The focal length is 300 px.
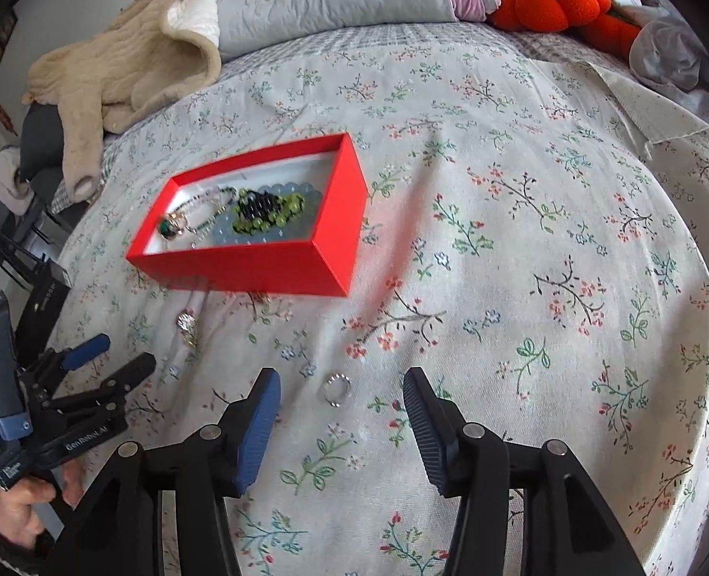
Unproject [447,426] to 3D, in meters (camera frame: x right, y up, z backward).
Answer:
(0.028, -0.041, -0.077)

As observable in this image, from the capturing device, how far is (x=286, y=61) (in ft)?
1.25

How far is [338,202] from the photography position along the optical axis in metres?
0.16

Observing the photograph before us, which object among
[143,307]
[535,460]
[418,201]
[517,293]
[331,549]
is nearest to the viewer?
[535,460]

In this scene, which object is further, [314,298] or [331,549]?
[314,298]

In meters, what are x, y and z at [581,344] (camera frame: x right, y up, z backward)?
(0.132, -0.031, -0.131)

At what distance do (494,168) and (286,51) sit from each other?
0.50 meters

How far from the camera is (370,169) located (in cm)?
23.6

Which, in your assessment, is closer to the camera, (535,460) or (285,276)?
(535,460)

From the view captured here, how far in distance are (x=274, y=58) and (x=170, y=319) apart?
19.48 inches

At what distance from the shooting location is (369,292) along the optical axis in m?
0.18

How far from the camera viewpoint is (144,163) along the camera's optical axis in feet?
1.51

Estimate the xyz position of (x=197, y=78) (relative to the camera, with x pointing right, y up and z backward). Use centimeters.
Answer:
(-30.6, 42.5, -41.6)

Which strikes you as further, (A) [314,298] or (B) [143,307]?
(B) [143,307]

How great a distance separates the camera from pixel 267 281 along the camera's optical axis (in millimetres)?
183

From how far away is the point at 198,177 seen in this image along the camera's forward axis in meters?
0.23

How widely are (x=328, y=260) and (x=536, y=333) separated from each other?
122 millimetres

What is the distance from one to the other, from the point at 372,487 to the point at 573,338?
0.453ft

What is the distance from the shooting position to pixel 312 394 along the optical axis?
15.7cm

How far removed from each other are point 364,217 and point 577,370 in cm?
17.7

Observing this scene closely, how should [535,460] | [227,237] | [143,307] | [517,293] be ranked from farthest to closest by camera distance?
[143,307], [227,237], [517,293], [535,460]

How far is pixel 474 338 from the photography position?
0.497 ft

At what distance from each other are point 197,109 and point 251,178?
0.38m
